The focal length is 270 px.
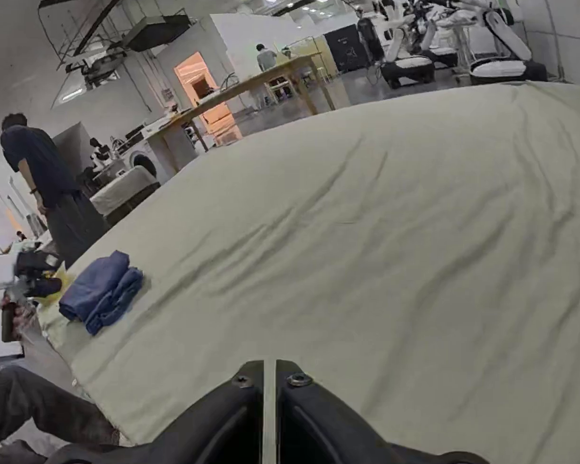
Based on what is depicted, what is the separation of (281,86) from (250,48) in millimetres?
1728

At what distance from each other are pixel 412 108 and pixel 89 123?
8.001m

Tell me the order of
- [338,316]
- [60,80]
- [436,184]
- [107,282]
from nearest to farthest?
[338,316] < [436,184] < [107,282] < [60,80]

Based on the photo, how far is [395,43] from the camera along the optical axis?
2.815m

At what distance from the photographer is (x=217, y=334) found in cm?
27.6

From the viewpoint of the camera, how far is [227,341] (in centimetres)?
26.3

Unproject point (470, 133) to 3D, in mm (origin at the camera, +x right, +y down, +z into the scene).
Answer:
(359, -199, 443)

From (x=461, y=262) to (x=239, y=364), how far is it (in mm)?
238

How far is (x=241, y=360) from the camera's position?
0.776 feet

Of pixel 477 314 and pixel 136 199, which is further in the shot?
pixel 136 199

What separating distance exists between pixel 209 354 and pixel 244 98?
756.6cm

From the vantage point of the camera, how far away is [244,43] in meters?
6.225

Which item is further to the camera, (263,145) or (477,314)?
(263,145)

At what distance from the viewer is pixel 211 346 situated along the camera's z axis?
264mm

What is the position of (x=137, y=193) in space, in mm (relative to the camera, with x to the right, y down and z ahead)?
(-1221, -327, 1929)

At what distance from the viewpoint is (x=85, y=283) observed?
440 millimetres

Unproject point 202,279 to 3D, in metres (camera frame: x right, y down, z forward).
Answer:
(-0.129, 0.070, 0.378)

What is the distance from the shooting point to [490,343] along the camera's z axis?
0.160m

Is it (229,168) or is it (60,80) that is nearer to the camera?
(229,168)

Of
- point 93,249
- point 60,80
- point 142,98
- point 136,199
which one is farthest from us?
point 142,98

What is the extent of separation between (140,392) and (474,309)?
34.7cm

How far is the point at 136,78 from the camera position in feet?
20.436

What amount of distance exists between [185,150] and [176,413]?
3054 millimetres
